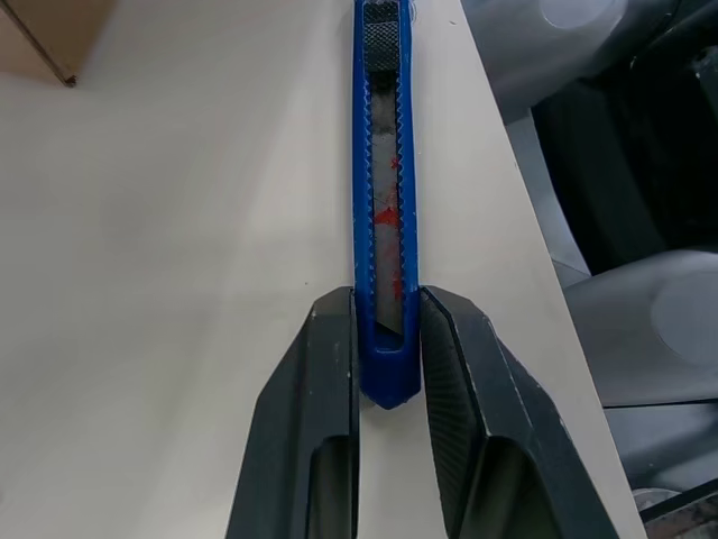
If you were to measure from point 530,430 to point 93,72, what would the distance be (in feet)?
0.415

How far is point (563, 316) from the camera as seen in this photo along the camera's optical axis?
3.96 inches

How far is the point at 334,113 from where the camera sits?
0.111 meters

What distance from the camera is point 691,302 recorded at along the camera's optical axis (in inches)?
10.08

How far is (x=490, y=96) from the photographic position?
118 millimetres

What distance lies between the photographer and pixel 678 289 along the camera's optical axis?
0.860ft

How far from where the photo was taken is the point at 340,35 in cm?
11.7

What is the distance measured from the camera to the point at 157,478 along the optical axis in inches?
3.51

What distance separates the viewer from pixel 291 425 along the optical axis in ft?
0.204

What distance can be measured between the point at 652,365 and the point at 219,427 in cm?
27.9

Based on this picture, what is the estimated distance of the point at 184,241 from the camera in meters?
0.102

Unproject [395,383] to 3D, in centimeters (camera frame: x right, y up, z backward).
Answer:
(0.8, -2.4, -9.5)

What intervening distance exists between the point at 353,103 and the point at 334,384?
0.072m

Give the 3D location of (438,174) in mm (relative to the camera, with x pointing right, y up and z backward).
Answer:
(19, 23, -109)

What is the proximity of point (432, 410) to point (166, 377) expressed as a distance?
0.056 metres

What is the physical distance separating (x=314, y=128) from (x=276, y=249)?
32 millimetres

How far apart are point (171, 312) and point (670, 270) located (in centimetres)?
29.1

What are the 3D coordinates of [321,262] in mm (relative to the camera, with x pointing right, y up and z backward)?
(-8, 2, -99)
